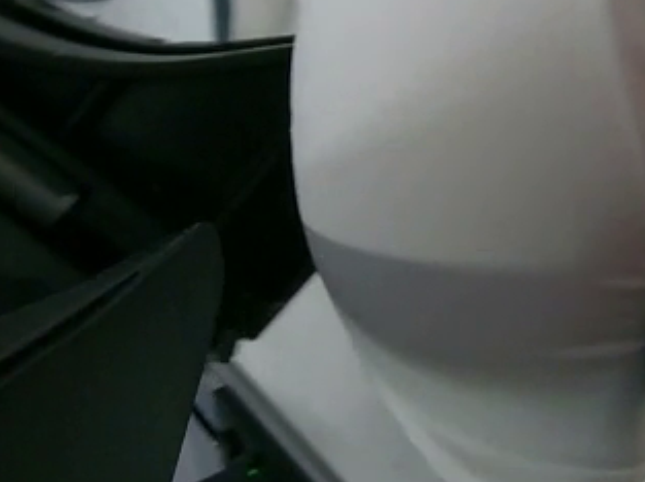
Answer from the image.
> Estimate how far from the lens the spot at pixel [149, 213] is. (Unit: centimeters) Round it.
18
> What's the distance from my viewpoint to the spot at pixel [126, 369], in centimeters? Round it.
12
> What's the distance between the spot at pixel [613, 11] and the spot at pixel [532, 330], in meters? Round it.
0.05
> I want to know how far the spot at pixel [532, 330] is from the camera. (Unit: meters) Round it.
0.13
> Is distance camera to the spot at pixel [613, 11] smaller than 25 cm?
yes
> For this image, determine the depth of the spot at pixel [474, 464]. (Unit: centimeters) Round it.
14
